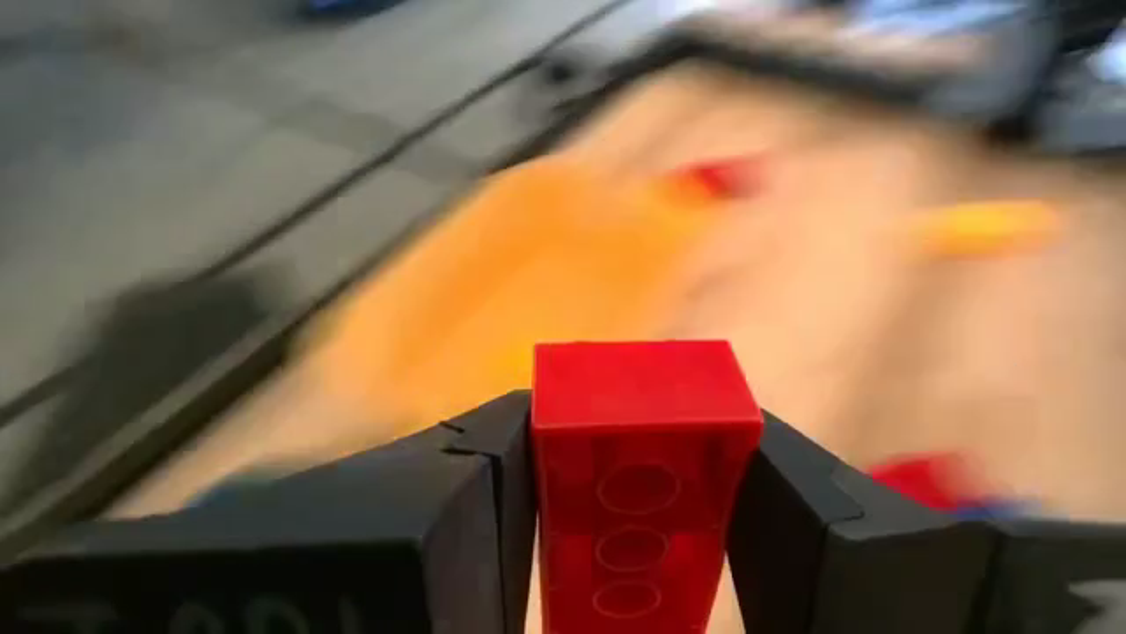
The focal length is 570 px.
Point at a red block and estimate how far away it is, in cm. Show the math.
Position in the image: (634, 442)
Opposite edges: (537, 486), (738, 486)
Apparent size = 738 − 537 = 201 px
Actual size ≈ 3.0 cm
Distance = focal length × actual size / apparent size = 570 × 3.0 / 201 = 8.5 cm
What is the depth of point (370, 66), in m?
2.481
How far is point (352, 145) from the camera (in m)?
2.039
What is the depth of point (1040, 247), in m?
0.413
